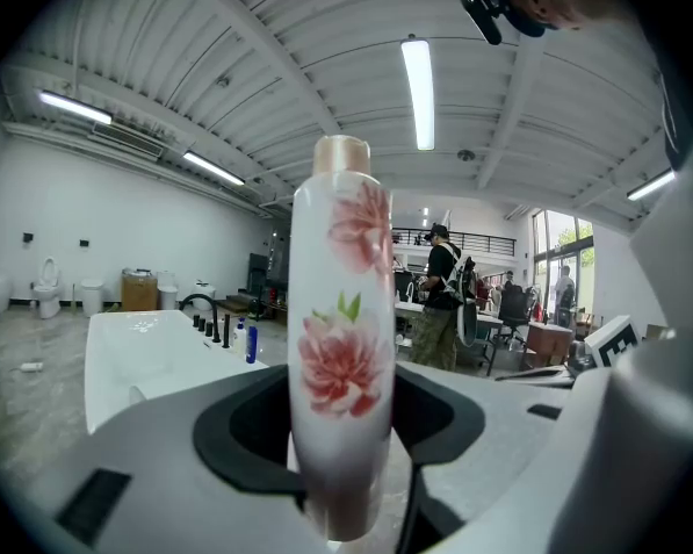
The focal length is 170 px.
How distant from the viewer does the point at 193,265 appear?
3.136m

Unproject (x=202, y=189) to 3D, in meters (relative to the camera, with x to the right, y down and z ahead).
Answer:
(-3.003, -1.861, 2.834)

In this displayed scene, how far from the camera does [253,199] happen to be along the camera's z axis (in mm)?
4112

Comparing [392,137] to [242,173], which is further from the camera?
[242,173]

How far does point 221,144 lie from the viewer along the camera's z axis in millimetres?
1968

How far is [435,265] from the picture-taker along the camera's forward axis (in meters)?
1.603

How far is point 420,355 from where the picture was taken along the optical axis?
159.6 centimetres

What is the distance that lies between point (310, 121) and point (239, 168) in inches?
75.90

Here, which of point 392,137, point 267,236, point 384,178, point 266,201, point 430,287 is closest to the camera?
point 430,287

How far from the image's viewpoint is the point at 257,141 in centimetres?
211.4

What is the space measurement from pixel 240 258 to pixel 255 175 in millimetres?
2532

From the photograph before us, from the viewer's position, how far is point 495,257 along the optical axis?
22.915 ft

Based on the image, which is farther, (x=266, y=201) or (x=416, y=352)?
(x=266, y=201)

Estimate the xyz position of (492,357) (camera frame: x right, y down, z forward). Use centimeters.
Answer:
(206.5, 111.0, 192.1)

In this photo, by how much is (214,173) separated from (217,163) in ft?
1.749

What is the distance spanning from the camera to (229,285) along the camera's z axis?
4110 mm

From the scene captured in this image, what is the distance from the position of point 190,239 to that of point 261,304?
2188 mm
